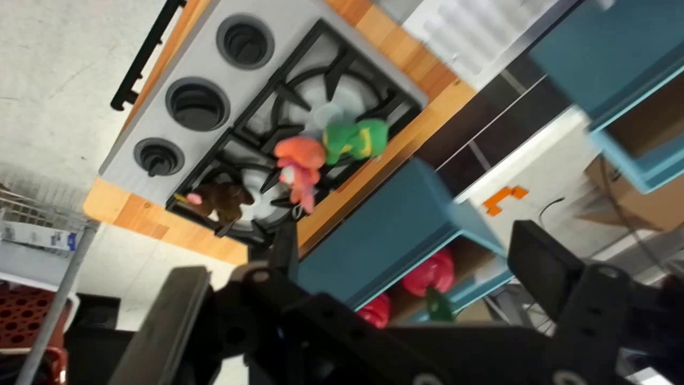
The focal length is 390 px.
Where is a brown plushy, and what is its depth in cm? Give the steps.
Location: (219, 197)
Edge pixels: (205, 216), (233, 183)
Size in the image = √((233 - 205)² + (216 - 183)²) = 43 px
Real size ≈ 4.6 cm
Depth = focal length · real size / size in the image = 390 · 4.6 / 43 = 41.7 cm
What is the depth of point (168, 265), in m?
1.446
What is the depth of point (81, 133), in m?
1.030
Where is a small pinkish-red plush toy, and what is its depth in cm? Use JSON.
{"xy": [300, 151], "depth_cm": 36.9}
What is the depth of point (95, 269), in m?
1.406
